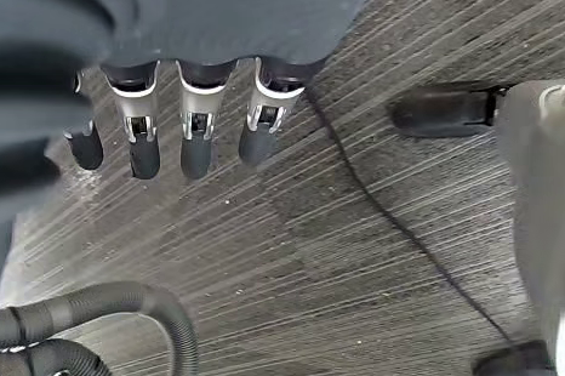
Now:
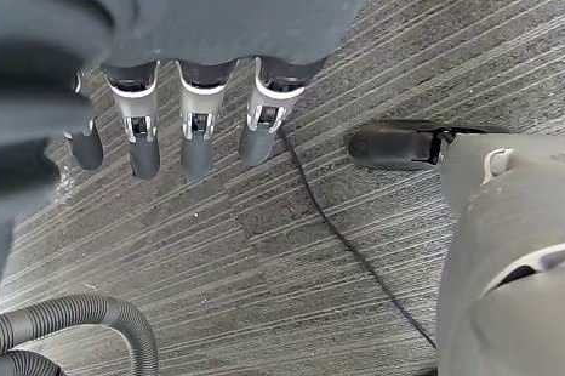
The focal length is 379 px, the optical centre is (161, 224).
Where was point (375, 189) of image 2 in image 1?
[423, 160]
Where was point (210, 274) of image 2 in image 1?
[244, 263]
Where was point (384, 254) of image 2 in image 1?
[436, 229]
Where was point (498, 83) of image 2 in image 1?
[555, 34]
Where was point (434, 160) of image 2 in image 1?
[490, 122]
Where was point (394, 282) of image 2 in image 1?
[449, 259]
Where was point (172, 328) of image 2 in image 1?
[206, 321]
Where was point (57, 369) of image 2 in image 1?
[97, 358]
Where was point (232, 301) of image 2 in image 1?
[269, 290]
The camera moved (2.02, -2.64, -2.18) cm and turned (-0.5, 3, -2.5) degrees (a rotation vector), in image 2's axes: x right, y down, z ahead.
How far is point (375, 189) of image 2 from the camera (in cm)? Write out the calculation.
Match in image 1: (423, 160)
Lens distortion: small
Without the rotation = (423, 160) rotated by (0.5, -3, 2.5) degrees = (397, 170)
Shift in x = 397 − 375 = 22 px
Pixels from centre = 397 − 161 = 236 px
Depth = (focal length × move right − pixels from centre × move ahead) / shift = (379 × 2.02 − 236 × (-2.18)) / 22 = (765.58 − (-514.48)) / 22 = 1280.06 / 22 = 58.2 cm
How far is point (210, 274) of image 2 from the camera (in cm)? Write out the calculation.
Match in image 1: (244, 263)
Lens distortion: small
Without the rotation = (244, 263) rotated by (0.5, -3, 2.5) degrees = (222, 262)
Shift in x = 222 − 210 = 12 px
Pixels from centre = 222 − 161 = 61 px
Depth = (focal length × move right − pixels from centre × move ahead) / shift = (379 × 2.02 − 61 × (-2.18)) / 12 = (765.58 − (-132.98)) / 12 = 898.56 / 12 = 74.9 cm
